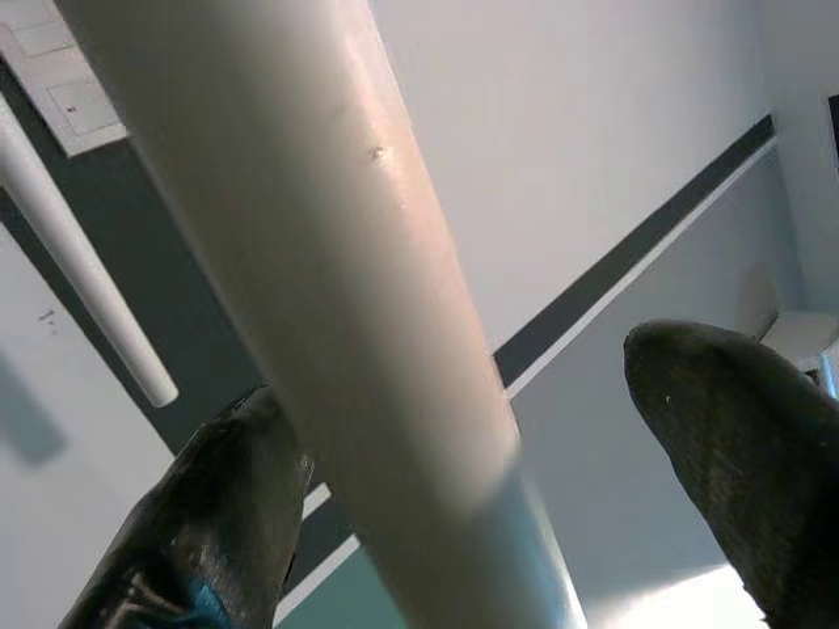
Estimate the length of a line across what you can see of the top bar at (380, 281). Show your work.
Actual span ≈ 3.1 cm
Opposite edges: (251, 352), (452, 242)
Span in pixels = √((452 - 251)² + (352 - 242)²) = 229 px
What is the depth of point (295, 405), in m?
0.074
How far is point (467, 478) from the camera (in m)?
0.075
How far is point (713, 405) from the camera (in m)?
0.074
